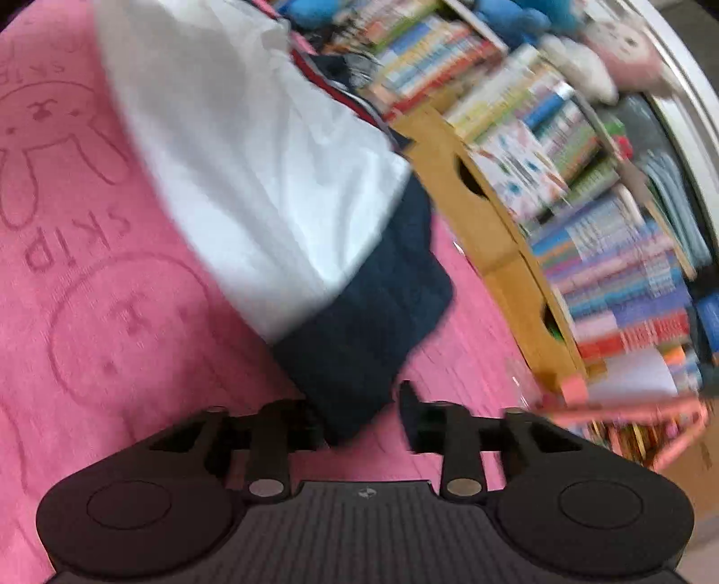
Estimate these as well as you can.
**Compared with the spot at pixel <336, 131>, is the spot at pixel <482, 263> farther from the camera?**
Yes.

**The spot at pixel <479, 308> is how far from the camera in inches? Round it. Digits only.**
15

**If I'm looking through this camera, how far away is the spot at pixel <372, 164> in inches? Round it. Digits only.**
9

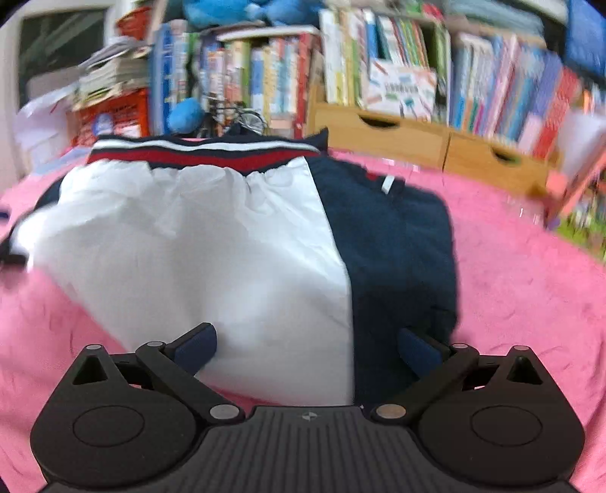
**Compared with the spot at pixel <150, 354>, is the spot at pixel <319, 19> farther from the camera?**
Yes.

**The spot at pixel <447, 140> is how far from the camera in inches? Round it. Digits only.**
16

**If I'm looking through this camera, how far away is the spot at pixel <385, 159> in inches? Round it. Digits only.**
18

